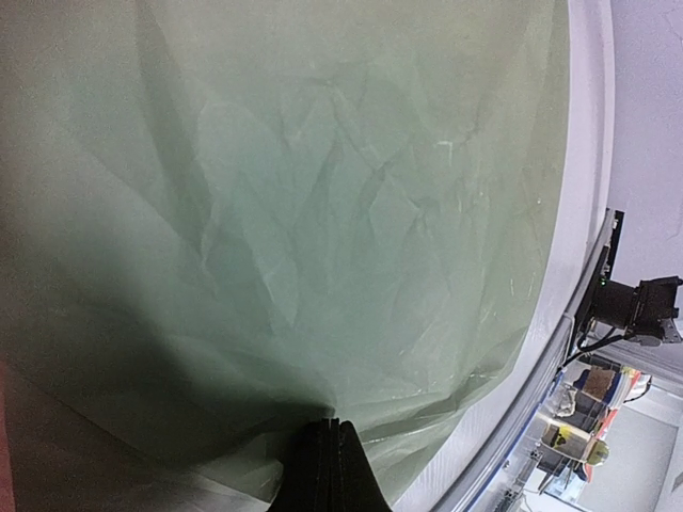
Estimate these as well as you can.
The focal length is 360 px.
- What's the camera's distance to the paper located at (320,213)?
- 80 mm
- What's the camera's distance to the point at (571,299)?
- 377 mm
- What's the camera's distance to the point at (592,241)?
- 415 mm
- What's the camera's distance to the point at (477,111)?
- 116 mm
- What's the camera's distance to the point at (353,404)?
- 106 mm
